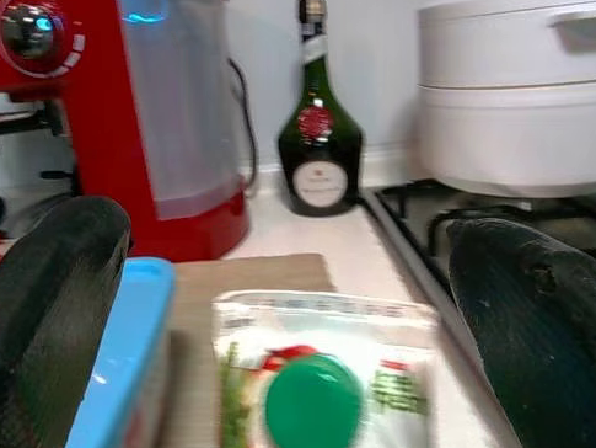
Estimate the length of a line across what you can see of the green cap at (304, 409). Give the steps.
Real size: about 3.0 cm
Edges: (264, 409), (363, 409)
Size in pixels = 363 - 264 = 99 px
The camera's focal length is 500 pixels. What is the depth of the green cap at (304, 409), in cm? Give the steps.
Distance = focal length * real size / size in pixels = 500 * 3.0 / 99 = 15.2 cm
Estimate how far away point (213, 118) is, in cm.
48.7
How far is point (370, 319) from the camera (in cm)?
16.1
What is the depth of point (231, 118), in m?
0.523
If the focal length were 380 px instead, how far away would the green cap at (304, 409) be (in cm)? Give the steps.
Distance = focal length * real size / size in pixels = 380 * 3.0 / 99 = 11.5 cm
